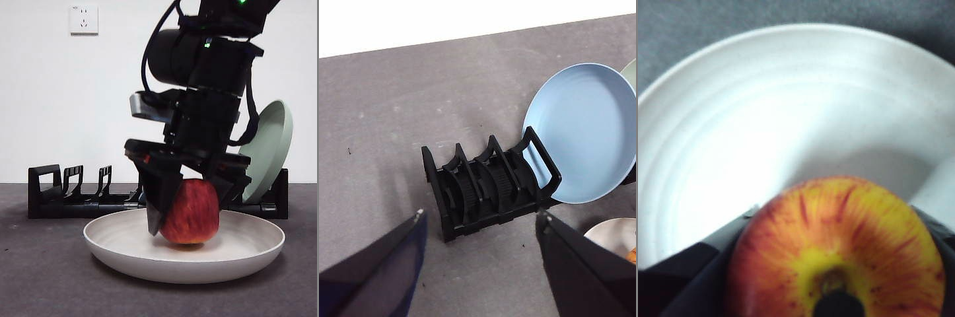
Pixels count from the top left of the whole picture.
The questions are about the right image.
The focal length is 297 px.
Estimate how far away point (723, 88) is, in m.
0.133
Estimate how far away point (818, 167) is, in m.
0.149
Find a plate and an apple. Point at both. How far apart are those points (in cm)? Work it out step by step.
Plate: at (783, 125), depth ≈ 14.5 cm
Apple: at (835, 244), depth ≈ 8.3 cm
Offset across the image ≈ 4.7 cm
Depth offset = 14.5 − 8.3 = 6.2 cm
Straight-line distance = √(offset across the image² + depth offset²) = √(4.7² + 6.2²) = 7.8 cm
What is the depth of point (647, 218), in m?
0.146
